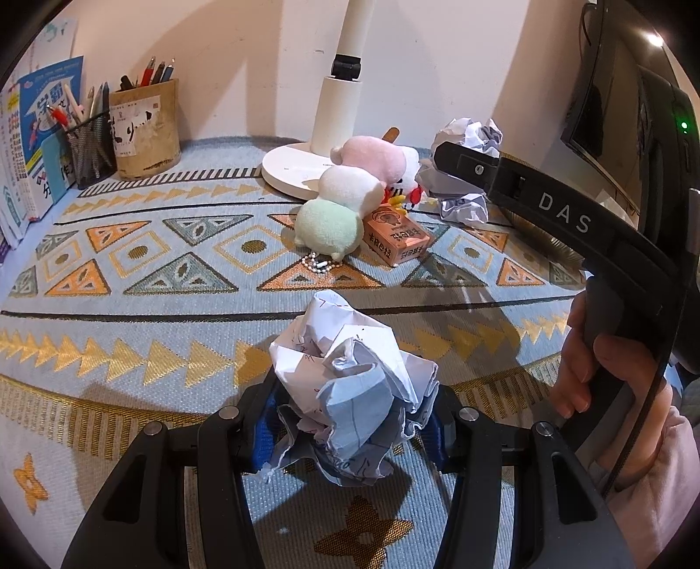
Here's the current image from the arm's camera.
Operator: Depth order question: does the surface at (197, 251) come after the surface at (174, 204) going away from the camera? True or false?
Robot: false
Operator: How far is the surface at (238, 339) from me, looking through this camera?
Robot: 0.137 m
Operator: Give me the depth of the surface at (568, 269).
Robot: 0.286 m
